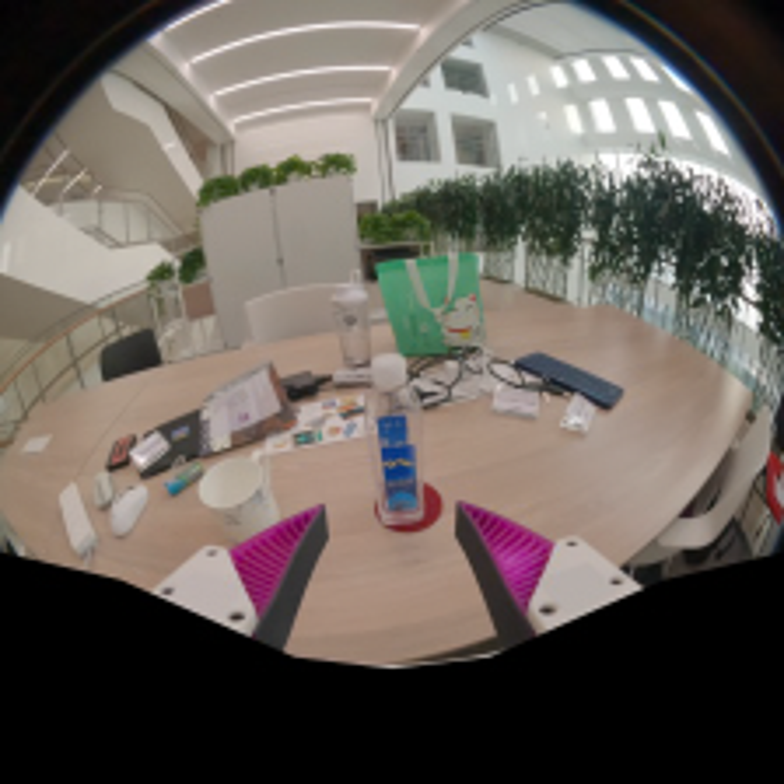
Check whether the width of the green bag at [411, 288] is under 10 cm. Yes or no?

no

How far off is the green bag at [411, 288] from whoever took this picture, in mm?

Somewhere near 724 mm.

